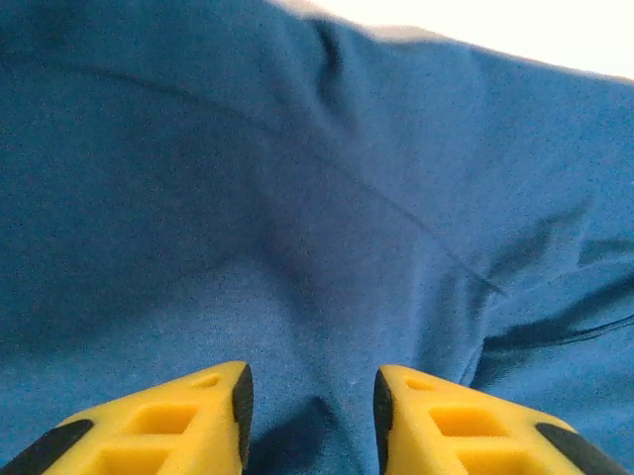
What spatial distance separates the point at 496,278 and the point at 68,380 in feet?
0.546

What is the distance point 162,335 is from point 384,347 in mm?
81

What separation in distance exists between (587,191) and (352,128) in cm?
12.8

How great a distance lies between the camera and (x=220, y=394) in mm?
74

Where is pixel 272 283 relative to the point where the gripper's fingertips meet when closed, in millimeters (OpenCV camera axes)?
(-14, -19, 41)

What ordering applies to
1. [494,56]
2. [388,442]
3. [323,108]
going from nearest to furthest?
[388,442]
[323,108]
[494,56]

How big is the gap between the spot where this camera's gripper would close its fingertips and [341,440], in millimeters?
71

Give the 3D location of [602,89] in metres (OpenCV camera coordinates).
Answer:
(0.134, -0.070, 0.177)

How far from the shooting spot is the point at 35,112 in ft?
0.350

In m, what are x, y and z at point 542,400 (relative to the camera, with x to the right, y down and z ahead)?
(0.113, 0.078, 0.188)

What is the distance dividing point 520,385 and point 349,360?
0.301ft

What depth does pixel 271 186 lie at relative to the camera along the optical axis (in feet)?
0.430

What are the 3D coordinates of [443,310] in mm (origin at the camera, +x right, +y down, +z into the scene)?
(55, 29, 162)

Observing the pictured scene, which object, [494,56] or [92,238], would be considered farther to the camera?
[494,56]

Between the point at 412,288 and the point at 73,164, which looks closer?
the point at 73,164

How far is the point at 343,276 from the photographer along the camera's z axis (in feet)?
0.468

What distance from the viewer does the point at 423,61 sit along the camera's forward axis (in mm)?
141

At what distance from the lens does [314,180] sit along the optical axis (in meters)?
0.136

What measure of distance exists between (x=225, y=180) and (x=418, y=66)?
8.1cm

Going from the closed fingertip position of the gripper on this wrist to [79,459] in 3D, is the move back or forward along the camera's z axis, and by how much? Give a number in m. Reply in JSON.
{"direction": "back", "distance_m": 0.039}

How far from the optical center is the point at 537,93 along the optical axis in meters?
0.165

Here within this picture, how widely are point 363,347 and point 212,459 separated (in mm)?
88

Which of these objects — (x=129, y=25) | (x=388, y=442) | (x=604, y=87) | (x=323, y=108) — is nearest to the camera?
(x=388, y=442)

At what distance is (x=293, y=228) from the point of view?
0.135 m

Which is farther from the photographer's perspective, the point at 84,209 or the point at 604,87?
the point at 604,87

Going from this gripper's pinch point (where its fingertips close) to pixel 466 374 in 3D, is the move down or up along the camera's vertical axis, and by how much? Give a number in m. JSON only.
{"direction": "down", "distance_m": 0.022}

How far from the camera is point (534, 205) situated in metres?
0.174
